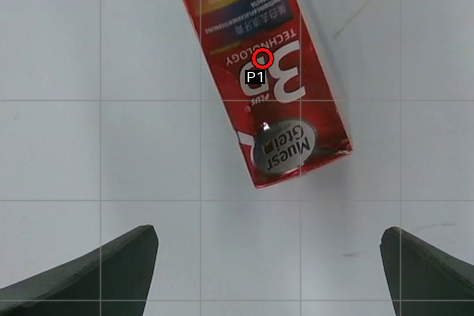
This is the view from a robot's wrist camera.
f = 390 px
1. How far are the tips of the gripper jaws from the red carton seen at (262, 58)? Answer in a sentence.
I estimate 10.1 cm.
